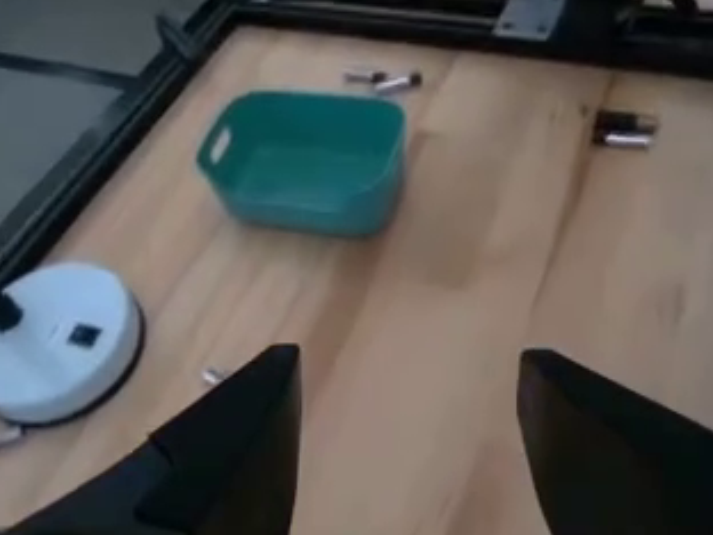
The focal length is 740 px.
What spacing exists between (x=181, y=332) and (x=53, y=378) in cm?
9.2

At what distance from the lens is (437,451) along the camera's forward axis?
450 mm

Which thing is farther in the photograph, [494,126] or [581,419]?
[494,126]

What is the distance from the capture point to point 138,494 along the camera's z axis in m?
0.063

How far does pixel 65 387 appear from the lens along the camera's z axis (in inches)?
19.04

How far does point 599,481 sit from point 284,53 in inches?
27.73

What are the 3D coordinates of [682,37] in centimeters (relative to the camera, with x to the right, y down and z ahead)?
(28.1, -19.9, 63.8)

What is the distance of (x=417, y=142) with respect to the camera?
0.625 metres

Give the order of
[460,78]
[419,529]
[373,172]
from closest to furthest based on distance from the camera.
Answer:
[419,529] < [373,172] < [460,78]

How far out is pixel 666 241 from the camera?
52.4 cm

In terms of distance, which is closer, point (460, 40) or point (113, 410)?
point (113, 410)

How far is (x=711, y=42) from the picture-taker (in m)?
0.617

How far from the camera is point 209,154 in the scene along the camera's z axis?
22.69 inches

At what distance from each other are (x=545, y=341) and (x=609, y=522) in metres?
0.420

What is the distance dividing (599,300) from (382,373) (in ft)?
0.505

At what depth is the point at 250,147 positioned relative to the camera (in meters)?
0.626

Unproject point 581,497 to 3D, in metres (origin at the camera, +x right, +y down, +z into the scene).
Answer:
(0.026, 0.026, 0.087)

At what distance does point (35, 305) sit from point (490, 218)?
0.342 m

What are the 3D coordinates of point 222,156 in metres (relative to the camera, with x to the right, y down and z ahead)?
(-0.108, -0.090, 0.595)

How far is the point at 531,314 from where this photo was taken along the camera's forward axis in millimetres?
502

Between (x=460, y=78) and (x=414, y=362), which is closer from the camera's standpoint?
(x=414, y=362)

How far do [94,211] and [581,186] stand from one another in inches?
15.89

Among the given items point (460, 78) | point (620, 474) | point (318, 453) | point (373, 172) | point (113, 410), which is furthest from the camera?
point (460, 78)
